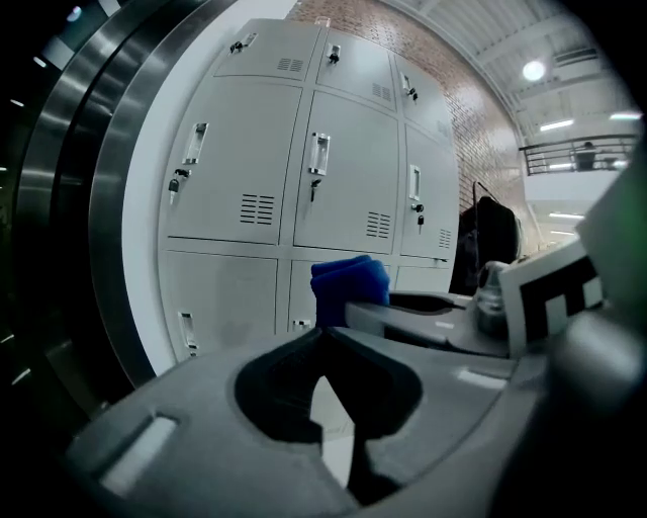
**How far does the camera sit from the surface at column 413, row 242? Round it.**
41 centimeters

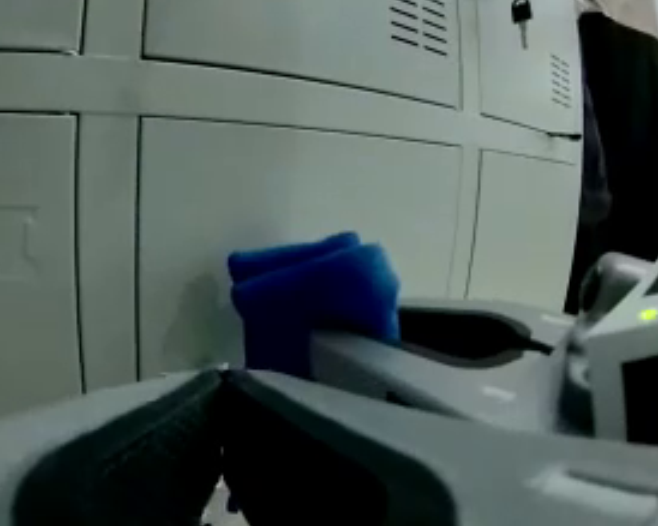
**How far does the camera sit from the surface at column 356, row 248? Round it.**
16 centimeters

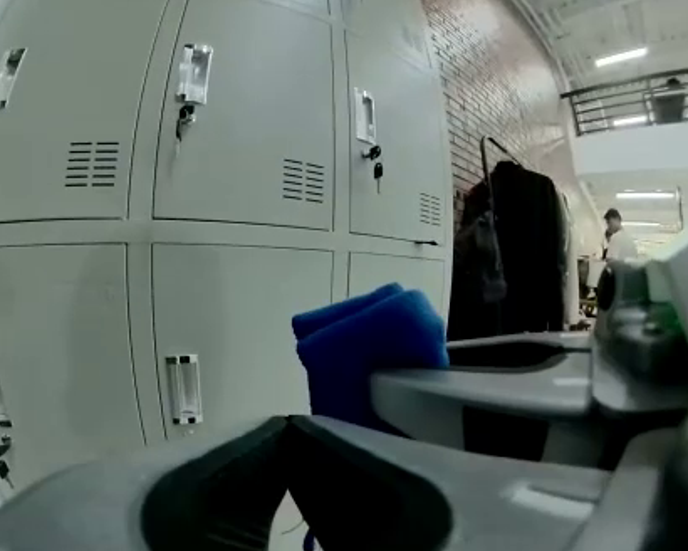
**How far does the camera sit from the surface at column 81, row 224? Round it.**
20 centimeters

